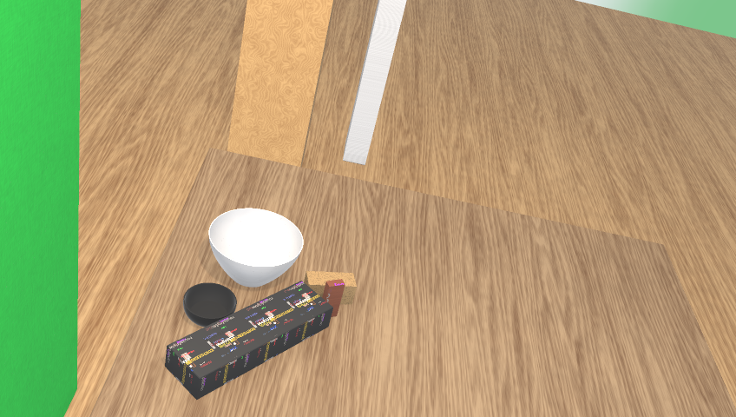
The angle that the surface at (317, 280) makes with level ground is 2 degrees.
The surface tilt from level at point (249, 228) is 63 degrees.
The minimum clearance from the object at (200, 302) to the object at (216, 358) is 0.4 inches.
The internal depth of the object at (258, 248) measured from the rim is 2.8 inches.
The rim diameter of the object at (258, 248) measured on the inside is 5.5 inches.
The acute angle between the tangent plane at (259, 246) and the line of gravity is 35 degrees.
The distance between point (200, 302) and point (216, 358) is 5.8 inches.
